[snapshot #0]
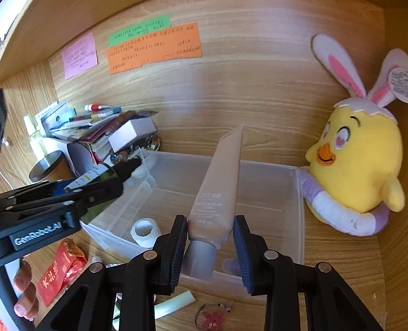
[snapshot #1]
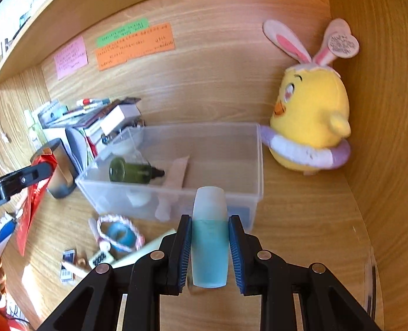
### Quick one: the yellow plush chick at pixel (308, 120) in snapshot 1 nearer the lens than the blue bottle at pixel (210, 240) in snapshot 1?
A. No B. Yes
A. No

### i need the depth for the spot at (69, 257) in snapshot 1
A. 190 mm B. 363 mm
A. 190 mm

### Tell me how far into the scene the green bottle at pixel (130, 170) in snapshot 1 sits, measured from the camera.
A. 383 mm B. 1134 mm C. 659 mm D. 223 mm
D. 223 mm

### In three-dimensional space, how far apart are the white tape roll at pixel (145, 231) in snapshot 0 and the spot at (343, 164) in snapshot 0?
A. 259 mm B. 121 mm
A. 259 mm

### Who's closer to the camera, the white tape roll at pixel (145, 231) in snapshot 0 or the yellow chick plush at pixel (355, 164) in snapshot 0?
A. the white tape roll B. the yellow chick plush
B. the yellow chick plush

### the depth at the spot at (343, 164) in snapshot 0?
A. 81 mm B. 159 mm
B. 159 mm

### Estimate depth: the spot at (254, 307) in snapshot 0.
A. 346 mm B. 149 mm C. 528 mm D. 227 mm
B. 149 mm

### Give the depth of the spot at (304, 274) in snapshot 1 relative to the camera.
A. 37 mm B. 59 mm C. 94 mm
B. 59 mm

